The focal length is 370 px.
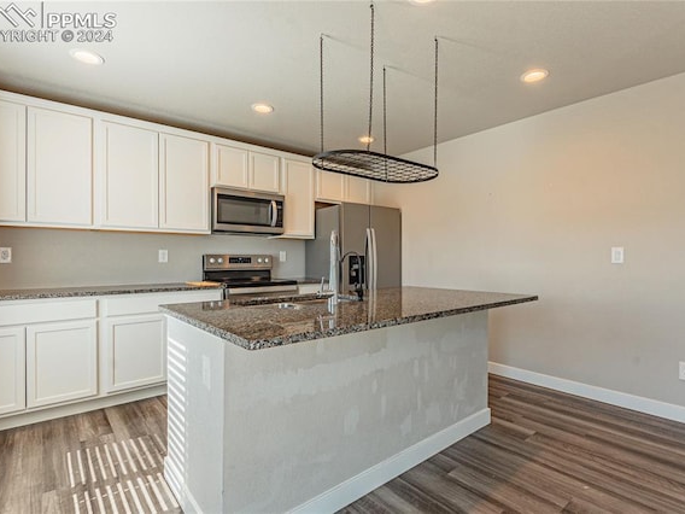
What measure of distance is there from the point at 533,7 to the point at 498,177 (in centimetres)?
195

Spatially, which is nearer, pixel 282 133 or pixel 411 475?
pixel 411 475

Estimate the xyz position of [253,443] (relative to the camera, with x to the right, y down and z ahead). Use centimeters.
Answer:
(-35, 75, 151)

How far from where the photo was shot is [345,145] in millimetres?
4332

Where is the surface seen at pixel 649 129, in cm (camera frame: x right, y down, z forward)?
(230, -95, 275)

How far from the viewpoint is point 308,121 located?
3.54m

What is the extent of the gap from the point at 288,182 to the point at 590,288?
10.1ft

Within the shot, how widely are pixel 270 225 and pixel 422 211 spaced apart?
1.82 metres

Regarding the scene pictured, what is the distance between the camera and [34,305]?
2605 mm

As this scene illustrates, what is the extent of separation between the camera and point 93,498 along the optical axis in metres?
1.83

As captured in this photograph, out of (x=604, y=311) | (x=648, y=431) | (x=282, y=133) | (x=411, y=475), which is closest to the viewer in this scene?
(x=411, y=475)

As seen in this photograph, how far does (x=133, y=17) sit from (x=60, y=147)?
1409 millimetres

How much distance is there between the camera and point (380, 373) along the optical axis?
1966 mm

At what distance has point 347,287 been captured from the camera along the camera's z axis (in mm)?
4144

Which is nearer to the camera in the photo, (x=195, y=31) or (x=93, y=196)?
(x=195, y=31)

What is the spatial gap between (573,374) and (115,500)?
3.37 meters

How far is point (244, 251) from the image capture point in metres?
4.20

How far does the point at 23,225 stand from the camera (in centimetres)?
277

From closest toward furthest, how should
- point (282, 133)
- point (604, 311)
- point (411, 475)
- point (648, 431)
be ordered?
point (411, 475), point (648, 431), point (604, 311), point (282, 133)

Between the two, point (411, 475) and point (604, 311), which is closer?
point (411, 475)

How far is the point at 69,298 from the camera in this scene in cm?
273

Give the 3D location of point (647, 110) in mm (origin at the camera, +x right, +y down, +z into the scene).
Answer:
(2293, -1103, 2763)

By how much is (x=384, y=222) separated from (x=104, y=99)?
298 cm
